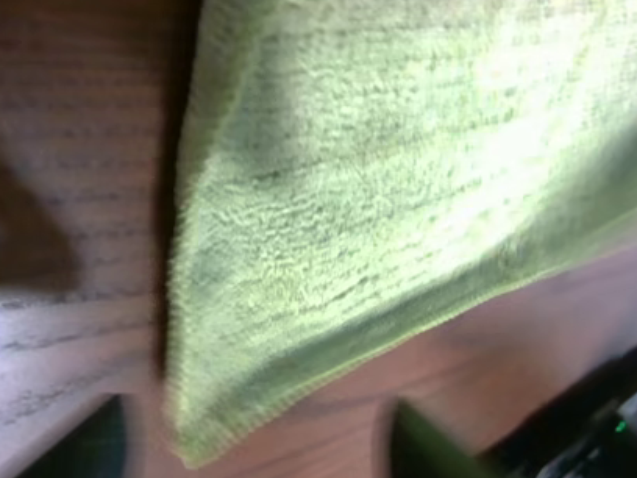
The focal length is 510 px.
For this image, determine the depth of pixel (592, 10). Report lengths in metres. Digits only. 0.167
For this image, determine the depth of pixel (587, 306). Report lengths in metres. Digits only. 0.368
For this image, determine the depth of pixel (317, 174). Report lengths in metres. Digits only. 0.125
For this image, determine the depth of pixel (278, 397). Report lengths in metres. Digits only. 0.160
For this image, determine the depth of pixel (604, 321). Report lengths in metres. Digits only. 0.416
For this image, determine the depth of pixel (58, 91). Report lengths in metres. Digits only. 0.082
